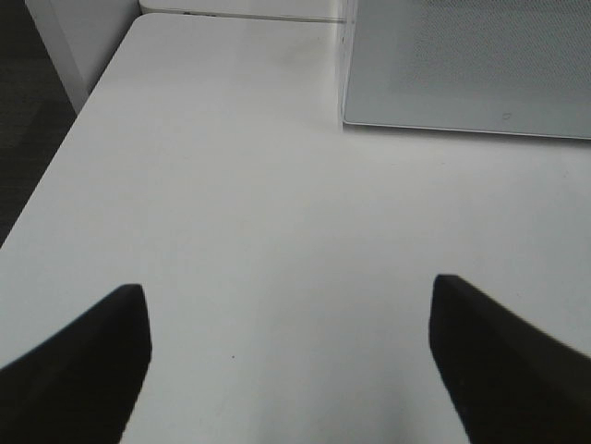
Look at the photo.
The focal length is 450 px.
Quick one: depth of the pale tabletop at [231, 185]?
It's 19.5 in away.
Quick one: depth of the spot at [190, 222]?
It's 18.2 in away.
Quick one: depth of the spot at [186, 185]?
It's 19.5 in away.
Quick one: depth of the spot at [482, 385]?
It's 3.8 in away.
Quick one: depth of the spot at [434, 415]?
It's 13.6 in away.
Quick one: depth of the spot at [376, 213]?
It's 18.5 in away.
